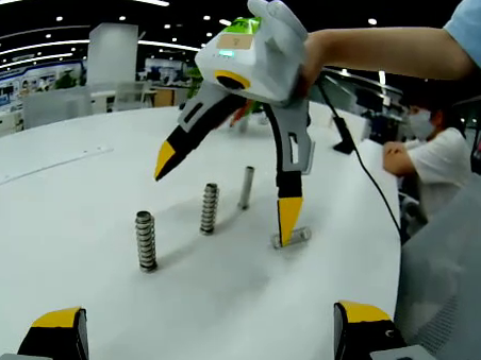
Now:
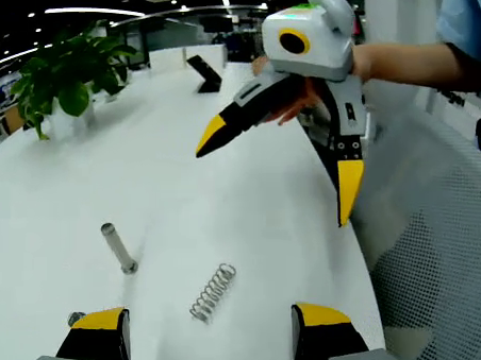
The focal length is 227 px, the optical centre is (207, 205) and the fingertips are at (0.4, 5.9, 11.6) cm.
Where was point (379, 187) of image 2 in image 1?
[430, 258]
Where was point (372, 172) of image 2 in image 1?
[428, 243]
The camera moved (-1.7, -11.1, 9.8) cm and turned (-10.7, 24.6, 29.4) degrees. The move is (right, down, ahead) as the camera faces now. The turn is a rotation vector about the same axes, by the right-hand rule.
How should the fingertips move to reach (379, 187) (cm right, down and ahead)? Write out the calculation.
In image 1: (430, 258)
Lens distortion: too large to triangulate
Depth ≈ 21.3 cm
Right of the camera ≈ 20.5 cm
Down from the camera ≈ -2.1 cm
From the fingertips = (right, down, depth) - fingertips = (20.5, -2.1, 21.3) - (0.4, 5.9, 11.6) = (20.1, -8.0, 9.7) cm
Between the fingers? no
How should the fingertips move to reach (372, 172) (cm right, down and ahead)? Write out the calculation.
In image 1: (428, 243)
Lens distortion: too large to triangulate
Depth ≈ 22.5 cm
Right of the camera ≈ 20.6 cm
Down from the camera ≈ -4.1 cm
From the fingertips = (right, down, depth) - fingertips = (20.6, -4.1, 22.5) - (0.4, 5.9, 11.6) = (20.2, -10.0, 10.9) cm
Between the fingers? no
